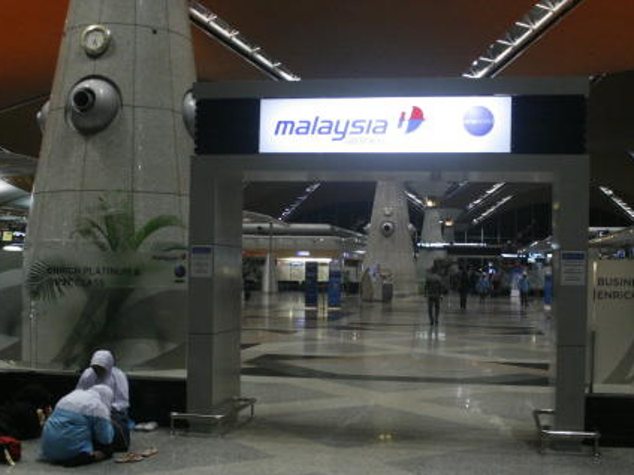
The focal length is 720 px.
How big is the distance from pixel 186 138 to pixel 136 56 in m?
1.45

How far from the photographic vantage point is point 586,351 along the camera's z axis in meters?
7.64

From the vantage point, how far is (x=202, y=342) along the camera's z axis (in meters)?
7.80

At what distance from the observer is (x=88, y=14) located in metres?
11.5

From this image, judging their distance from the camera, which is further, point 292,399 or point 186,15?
point 186,15

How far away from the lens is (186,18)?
12326 mm

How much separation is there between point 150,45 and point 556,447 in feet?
27.8

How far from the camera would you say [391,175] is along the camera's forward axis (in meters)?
7.70

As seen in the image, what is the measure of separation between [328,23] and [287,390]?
1893cm

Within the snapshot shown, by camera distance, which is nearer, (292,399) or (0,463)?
(0,463)

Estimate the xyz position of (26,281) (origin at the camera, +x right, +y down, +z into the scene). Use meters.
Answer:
(-3.68, 0.56, 9.38)

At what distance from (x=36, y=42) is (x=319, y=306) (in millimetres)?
15198

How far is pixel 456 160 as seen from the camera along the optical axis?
7239mm

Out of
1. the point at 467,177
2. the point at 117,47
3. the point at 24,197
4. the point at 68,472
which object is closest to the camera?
the point at 68,472

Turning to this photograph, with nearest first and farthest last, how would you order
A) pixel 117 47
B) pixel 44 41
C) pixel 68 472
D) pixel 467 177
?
1. pixel 68 472
2. pixel 467 177
3. pixel 117 47
4. pixel 44 41

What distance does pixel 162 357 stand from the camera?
8980mm

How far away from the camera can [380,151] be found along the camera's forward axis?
7.36 metres

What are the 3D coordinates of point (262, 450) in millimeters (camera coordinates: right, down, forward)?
(-520, 2040, 6921)

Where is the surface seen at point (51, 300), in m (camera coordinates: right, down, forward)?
(-3.27, 0.79, 9.11)

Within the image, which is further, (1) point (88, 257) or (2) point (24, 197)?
(2) point (24, 197)

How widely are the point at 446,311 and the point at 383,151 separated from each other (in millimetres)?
24060

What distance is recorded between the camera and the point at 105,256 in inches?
358

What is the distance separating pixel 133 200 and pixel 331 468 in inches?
249
